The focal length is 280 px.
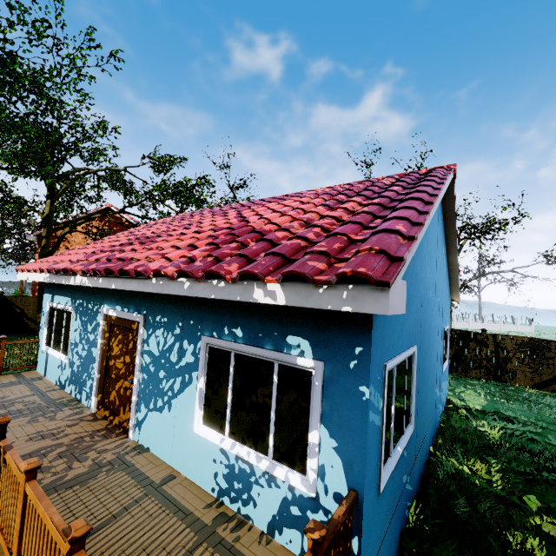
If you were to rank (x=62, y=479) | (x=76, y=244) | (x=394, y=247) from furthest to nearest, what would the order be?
(x=76, y=244) > (x=62, y=479) > (x=394, y=247)

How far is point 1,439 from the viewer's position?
3.16m

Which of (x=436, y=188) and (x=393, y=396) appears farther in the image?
(x=436, y=188)

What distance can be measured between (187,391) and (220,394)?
2.32 feet

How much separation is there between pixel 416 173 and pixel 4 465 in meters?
8.62

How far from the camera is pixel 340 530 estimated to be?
2.42 metres

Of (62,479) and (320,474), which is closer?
(320,474)

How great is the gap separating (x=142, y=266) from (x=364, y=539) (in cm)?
449

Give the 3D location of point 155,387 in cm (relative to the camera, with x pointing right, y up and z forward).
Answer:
(-209, -189, 477)

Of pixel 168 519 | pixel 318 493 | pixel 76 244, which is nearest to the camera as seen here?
pixel 318 493

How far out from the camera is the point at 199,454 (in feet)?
13.2

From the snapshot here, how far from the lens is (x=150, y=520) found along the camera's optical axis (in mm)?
3320

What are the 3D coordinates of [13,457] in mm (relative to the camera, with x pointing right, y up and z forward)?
(-2726, -1849, 2865)

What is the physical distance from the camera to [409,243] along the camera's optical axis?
2.74m

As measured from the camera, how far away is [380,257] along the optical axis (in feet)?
7.89

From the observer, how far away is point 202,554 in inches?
116

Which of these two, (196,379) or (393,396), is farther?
(196,379)

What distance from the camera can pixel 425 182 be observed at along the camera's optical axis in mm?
4945

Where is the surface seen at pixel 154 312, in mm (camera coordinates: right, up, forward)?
(-2227, -617, 5000)

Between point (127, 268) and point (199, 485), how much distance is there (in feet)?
11.0

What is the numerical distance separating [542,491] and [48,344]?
12.5m

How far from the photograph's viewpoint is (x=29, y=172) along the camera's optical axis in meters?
14.0

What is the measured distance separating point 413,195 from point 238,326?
126 inches
